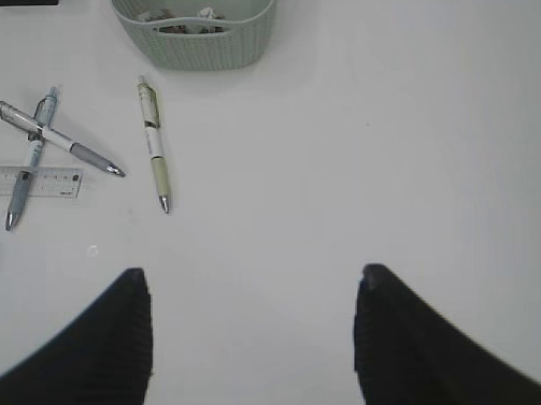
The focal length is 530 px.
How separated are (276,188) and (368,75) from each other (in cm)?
15.1

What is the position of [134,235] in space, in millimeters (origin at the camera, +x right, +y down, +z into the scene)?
(-123, 30, 480)

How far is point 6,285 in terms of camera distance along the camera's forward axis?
18.45 inches

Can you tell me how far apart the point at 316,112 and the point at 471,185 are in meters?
0.158

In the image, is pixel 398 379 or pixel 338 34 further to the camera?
pixel 338 34

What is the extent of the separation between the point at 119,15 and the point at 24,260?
0.769ft

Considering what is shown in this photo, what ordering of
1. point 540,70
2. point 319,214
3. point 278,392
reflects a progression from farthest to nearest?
1. point 540,70
2. point 319,214
3. point 278,392

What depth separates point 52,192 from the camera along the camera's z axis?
490mm

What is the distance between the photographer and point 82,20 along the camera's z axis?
558 millimetres

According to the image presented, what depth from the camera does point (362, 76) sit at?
52.7cm

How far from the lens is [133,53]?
543 mm

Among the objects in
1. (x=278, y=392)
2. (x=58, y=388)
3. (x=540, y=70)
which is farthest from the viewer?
(x=540, y=70)

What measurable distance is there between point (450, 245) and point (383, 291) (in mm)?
392

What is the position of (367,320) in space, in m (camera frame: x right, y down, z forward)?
(0.020, 0.024, 0.110)

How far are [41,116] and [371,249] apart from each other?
34.1 centimetres

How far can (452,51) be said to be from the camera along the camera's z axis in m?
0.533

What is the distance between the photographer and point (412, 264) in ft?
1.533

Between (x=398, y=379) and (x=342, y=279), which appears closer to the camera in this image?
(x=398, y=379)

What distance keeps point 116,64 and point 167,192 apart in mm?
158

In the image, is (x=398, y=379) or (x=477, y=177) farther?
(x=477, y=177)

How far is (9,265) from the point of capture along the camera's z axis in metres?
0.474

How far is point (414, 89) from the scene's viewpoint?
1.709 feet

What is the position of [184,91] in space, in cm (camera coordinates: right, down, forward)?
(-8.7, -11.2, 52.7)
